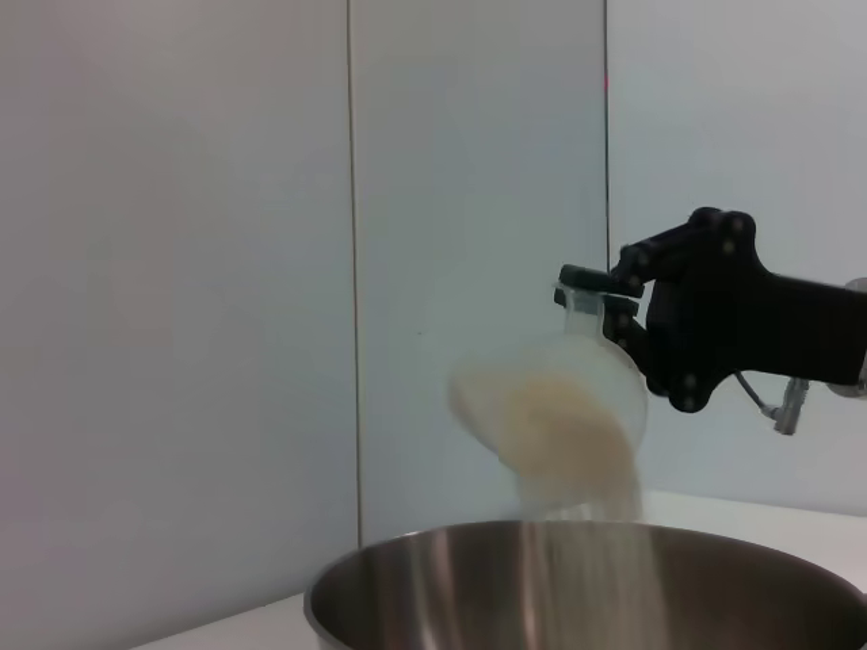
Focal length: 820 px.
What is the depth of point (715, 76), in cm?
88.6
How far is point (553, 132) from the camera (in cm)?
88.8
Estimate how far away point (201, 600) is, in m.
0.562
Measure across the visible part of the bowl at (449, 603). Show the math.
Physical span ≈ 21.6 cm
Edge pixels: (312, 585), (852, 585)
Apparent span = 852 - 312 = 540 px
